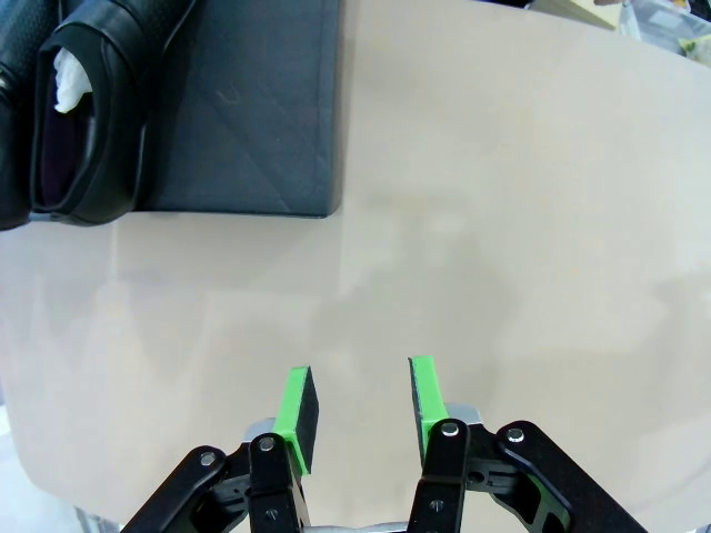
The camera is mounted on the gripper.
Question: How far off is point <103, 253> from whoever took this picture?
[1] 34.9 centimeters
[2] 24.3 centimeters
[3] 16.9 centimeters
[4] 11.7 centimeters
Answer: [1]

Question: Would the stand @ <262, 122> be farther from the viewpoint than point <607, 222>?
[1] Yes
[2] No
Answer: [2]

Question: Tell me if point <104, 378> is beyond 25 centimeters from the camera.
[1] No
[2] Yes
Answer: [2]

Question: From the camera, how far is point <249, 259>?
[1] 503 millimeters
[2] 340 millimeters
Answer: [2]

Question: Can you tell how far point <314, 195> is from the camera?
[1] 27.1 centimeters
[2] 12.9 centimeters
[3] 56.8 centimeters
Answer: [1]

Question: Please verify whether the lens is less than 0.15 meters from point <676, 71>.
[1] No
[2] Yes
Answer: [1]

